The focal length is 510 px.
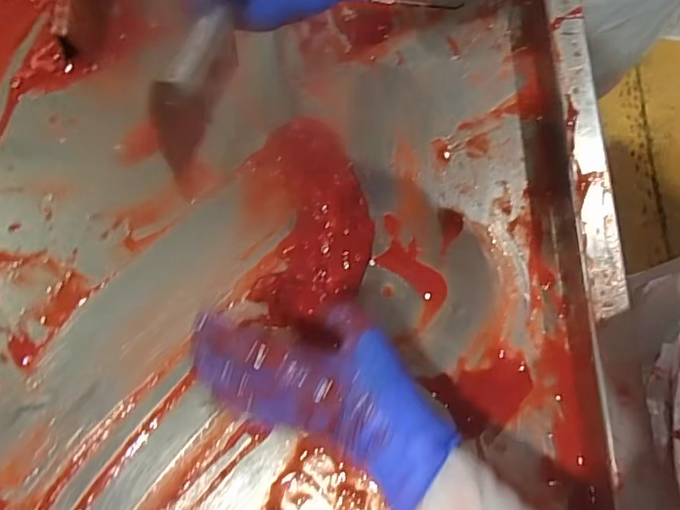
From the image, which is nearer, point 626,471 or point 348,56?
point 626,471

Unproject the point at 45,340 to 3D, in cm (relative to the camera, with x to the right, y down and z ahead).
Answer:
(-27.4, 8.0, 49.4)

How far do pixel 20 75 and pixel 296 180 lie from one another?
33.6cm

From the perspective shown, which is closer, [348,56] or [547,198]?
[547,198]

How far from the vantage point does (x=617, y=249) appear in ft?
1.470

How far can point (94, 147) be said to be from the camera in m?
0.561

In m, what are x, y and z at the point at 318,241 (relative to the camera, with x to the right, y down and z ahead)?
(-0.020, -0.013, 0.475)

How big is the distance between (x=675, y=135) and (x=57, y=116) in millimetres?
1471

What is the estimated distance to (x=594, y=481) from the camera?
0.424 meters

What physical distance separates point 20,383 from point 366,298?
0.325m

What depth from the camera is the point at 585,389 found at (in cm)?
44.6

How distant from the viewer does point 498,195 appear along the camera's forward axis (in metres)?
0.507

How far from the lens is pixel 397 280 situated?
1.591 feet

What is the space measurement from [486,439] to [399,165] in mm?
271

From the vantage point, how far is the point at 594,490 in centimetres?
42.2

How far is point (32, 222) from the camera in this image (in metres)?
0.532

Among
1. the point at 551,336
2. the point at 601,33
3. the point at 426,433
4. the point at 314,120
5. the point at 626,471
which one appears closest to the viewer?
the point at 426,433

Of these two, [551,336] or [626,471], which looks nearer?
[626,471]

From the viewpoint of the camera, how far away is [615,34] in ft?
2.794

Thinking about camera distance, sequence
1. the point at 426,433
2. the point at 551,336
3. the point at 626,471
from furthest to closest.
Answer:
the point at 551,336
the point at 626,471
the point at 426,433

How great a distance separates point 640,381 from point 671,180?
3.428 feet

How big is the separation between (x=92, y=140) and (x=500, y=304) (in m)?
0.456

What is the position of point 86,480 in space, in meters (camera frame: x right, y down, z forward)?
(-0.218, 0.195, 0.455)
